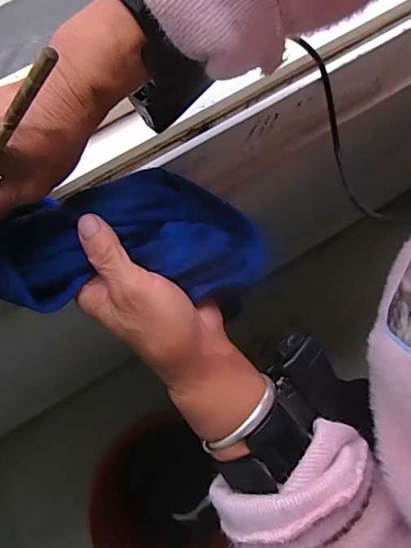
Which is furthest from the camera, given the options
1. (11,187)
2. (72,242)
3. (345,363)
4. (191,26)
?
(345,363)

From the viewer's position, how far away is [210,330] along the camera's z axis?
0.965 feet

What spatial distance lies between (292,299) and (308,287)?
5.0cm

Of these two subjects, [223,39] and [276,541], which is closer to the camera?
[223,39]

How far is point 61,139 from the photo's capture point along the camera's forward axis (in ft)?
0.81

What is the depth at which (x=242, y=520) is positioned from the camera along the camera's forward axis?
28.3 cm

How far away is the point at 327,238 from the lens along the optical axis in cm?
116.5

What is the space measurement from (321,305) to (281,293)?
98mm

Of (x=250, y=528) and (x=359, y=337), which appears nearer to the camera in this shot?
(x=250, y=528)

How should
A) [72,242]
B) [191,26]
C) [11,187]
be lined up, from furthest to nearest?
[72,242]
[11,187]
[191,26]

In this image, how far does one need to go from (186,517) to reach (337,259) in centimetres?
67.3

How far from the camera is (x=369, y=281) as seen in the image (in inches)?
46.53

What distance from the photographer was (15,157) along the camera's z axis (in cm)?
24.0

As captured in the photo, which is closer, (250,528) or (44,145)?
(44,145)

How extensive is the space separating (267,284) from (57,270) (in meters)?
0.92

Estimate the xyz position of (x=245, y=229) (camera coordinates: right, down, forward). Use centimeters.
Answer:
(2.7, -3.3, 34.1)

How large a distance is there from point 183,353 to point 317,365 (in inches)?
3.71

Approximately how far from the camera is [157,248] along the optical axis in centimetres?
28.3

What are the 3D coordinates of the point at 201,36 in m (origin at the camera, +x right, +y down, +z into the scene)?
(-0.003, -0.120, 0.231)

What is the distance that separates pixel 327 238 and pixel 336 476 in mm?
931

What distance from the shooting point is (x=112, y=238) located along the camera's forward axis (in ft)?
0.91

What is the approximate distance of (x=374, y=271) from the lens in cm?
117.9

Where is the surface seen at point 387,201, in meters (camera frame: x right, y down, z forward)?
(0.441, -0.183, 1.198)
